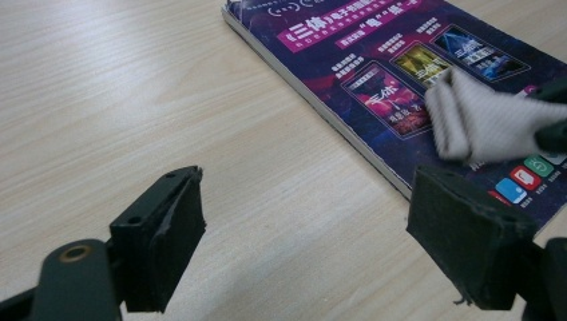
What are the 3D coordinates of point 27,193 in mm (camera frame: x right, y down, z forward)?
(-135, 17, 152)

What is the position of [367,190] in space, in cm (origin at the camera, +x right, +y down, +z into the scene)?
(4.6, 1.6, 16.0)

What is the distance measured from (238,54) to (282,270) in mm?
164

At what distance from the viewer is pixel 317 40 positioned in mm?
224

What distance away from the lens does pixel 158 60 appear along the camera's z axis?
21.7 cm

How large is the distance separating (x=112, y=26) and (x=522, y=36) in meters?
0.352

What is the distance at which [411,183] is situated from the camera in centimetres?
15.4

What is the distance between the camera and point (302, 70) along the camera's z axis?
0.200 m

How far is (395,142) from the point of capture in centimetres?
17.0

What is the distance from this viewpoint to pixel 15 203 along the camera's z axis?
0.149 m

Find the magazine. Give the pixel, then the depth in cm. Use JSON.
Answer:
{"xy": [373, 60], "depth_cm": 21.3}

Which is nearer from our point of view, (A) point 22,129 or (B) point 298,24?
(A) point 22,129

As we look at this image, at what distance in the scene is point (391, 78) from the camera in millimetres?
202

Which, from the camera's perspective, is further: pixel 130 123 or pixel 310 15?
pixel 310 15

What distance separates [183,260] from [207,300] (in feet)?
0.196

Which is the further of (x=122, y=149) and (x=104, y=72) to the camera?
(x=104, y=72)

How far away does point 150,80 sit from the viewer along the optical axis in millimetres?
204

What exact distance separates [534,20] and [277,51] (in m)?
0.250
